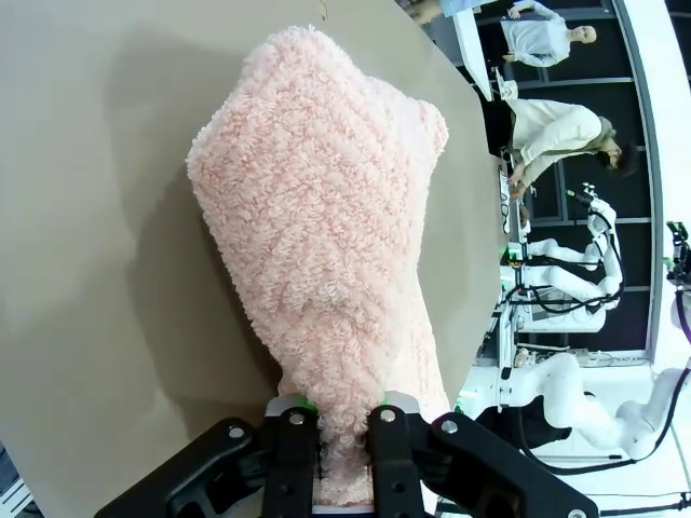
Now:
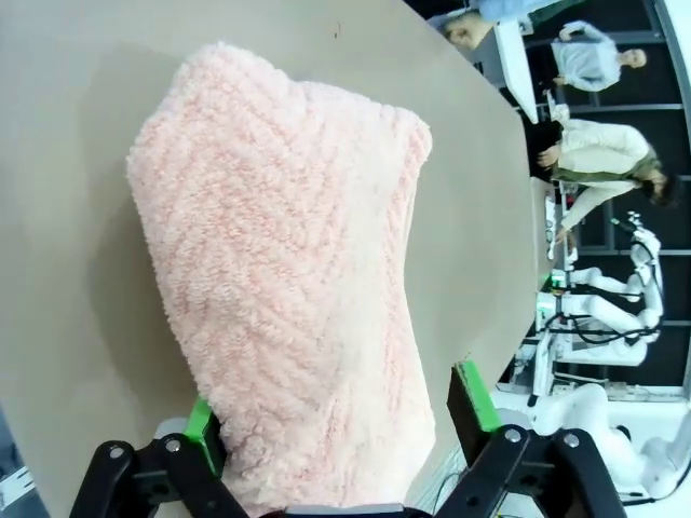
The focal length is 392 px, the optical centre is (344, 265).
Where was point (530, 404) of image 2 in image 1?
[504, 376]
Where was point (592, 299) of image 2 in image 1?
[551, 270]
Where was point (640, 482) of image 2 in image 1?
[619, 445]
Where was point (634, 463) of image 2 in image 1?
[611, 427]
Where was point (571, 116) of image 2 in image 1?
[520, 91]
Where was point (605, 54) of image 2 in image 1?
[555, 31]
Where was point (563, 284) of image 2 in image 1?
[519, 256]
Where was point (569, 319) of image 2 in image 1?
[529, 291]
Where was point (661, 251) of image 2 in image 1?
[617, 220]
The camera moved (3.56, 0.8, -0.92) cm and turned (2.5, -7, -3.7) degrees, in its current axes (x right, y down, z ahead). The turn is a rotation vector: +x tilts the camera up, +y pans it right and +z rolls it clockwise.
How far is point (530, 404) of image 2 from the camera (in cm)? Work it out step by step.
Same point in image 1: (504, 376)
Lens distortion: too large to triangulate
Depth ≈ 93.8 cm
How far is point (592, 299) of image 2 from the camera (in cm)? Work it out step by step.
Same point in image 1: (551, 270)
Lens distortion: too large to triangulate
Depth ≈ 181.9 cm
